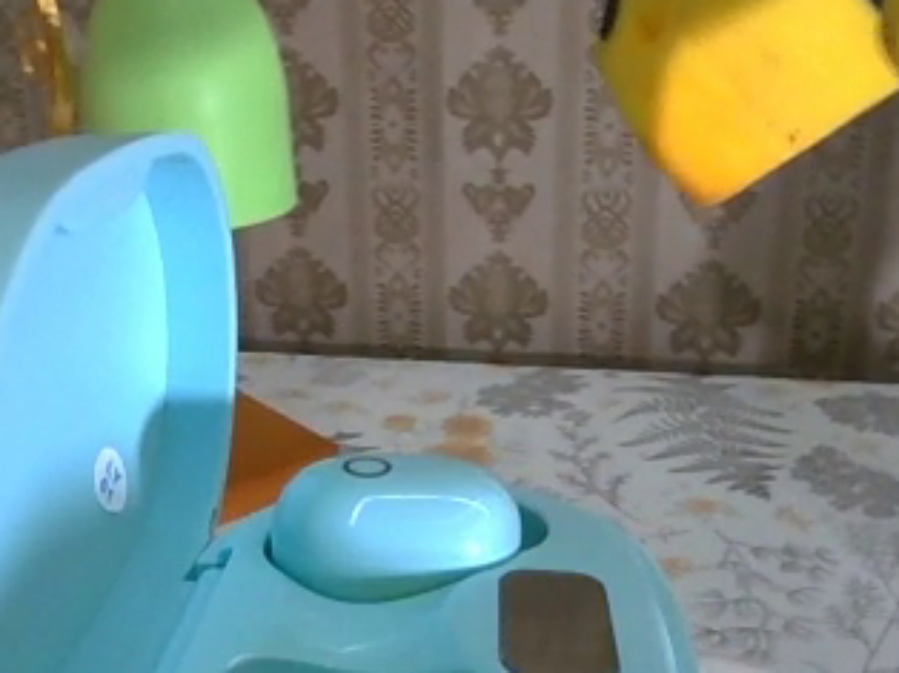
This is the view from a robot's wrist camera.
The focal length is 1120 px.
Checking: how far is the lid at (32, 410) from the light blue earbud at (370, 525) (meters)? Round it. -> About 0.03 meters.
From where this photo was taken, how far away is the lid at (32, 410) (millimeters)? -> About 74 millimeters.
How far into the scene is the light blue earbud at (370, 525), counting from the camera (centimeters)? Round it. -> About 9 centimeters.
